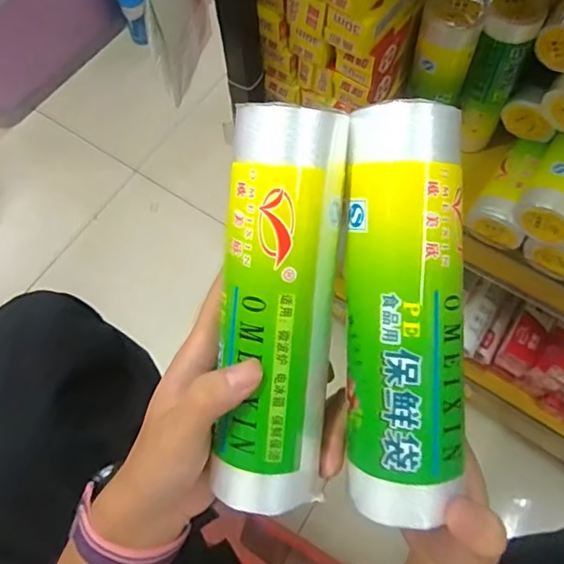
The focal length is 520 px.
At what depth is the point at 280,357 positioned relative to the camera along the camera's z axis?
0.854 ft

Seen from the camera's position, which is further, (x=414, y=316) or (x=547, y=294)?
(x=547, y=294)

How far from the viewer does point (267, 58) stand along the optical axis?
551 millimetres

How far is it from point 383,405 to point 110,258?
1200 millimetres

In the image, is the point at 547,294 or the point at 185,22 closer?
the point at 185,22

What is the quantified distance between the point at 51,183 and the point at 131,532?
52.03 inches

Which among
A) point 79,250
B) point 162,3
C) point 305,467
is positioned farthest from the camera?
point 79,250

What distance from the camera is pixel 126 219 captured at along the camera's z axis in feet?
4.385

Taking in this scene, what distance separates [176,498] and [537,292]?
51.7cm

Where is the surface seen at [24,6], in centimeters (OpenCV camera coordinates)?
(-65.7, -70.4, 123.3)

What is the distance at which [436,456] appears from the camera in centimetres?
25.8

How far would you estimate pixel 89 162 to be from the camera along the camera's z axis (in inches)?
56.72

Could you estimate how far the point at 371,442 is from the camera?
0.872ft

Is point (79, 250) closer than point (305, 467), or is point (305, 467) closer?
point (305, 467)

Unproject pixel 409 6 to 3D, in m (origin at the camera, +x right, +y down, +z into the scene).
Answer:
(0.126, -0.272, 0.479)

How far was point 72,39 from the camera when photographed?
4.543 ft

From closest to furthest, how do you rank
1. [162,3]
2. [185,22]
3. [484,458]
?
[162,3]
[185,22]
[484,458]

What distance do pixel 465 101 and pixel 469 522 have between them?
0.449 m

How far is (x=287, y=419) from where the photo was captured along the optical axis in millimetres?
269

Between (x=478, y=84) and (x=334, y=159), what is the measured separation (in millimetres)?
370

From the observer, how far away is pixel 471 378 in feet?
3.532

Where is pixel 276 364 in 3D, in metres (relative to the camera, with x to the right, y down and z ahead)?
(-0.002, 0.038, 0.261)

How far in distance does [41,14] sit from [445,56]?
1218mm
